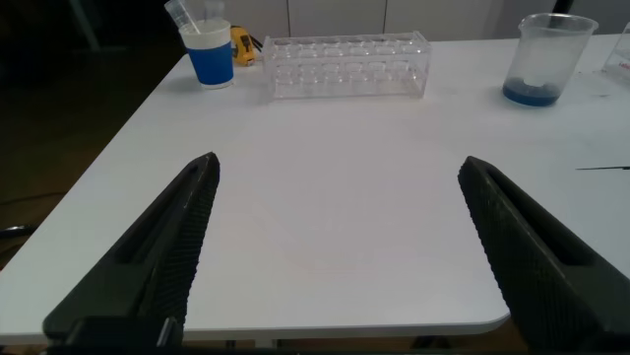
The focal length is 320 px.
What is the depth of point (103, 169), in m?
0.373
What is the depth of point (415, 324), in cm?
22.1
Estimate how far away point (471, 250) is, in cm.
26.7
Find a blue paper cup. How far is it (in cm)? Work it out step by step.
Pixel: (209, 45)
Edge pixels: (204, 21), (208, 88)
Apparent span = sqrt((208 - 204)^2 + (88 - 21)^2) = 67 px
Actual span ≈ 9.9 cm
Distance = focal length * actual span / apparent span = 320 * 9.9 / 67 = 47.3 cm
